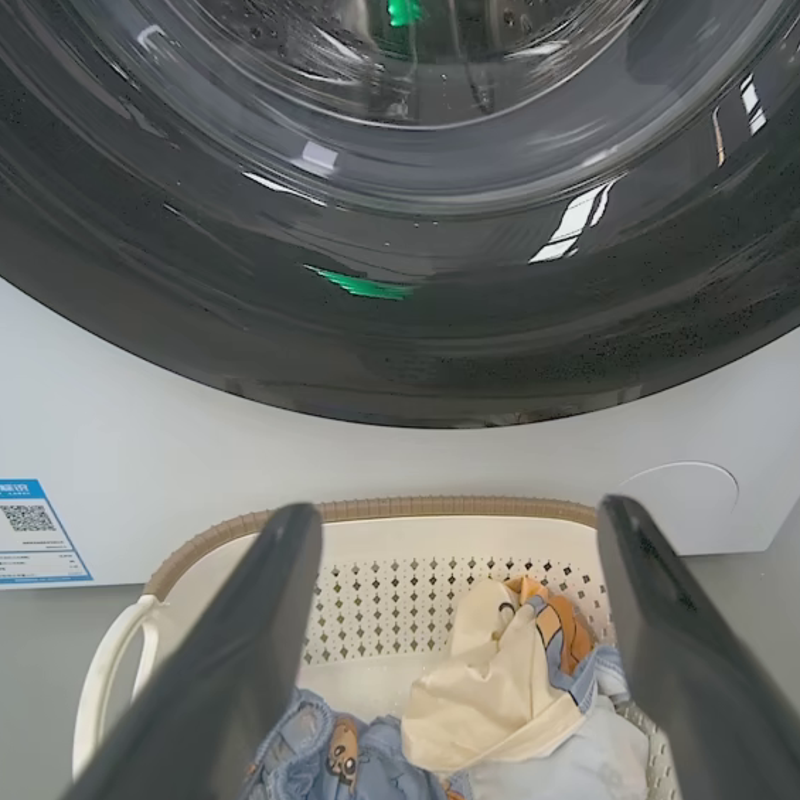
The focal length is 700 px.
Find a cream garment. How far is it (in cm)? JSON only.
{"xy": [490, 712], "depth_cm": 35.0}
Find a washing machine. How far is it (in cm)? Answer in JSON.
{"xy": [271, 203], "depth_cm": 28.7}
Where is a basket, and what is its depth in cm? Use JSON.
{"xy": [415, 550], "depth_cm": 42.4}
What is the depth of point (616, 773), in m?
0.338
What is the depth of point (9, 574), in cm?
44.4
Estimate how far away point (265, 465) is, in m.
0.406
